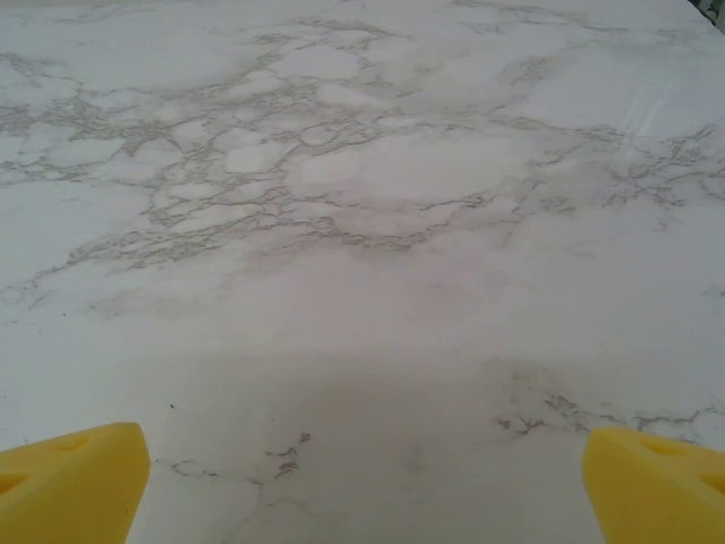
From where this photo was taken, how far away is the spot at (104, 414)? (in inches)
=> 6.0 inches
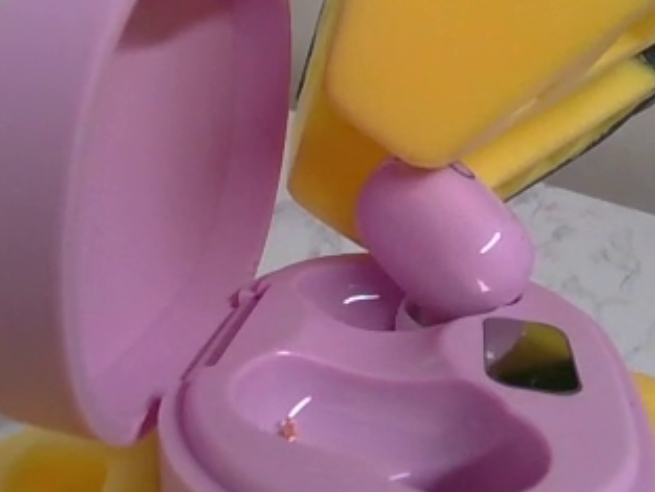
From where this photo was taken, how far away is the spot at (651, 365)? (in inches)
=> 21.3 inches
